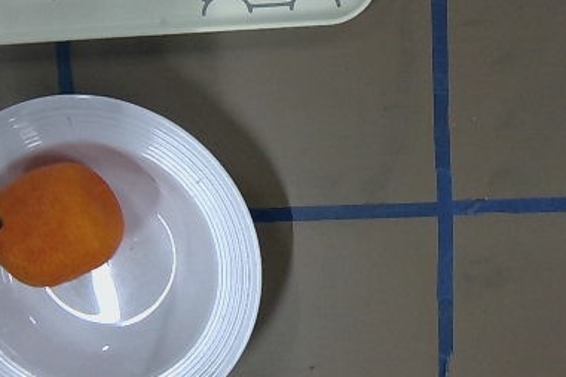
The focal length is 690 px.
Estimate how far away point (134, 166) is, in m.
0.440
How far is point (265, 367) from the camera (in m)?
0.477
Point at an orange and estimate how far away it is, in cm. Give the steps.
Pixel: (61, 212)
Endpoints: (28, 172), (79, 274)
Span in the image = √((79 − 28)² + (274 − 172)²) = 114 px
Real span ≈ 6.9 cm
Depth = focal length × real span / span in the image = 690 × 6.9 / 114 = 41.8 cm
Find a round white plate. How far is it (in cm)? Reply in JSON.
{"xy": [77, 356], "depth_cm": 46.5}
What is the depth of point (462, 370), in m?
0.474
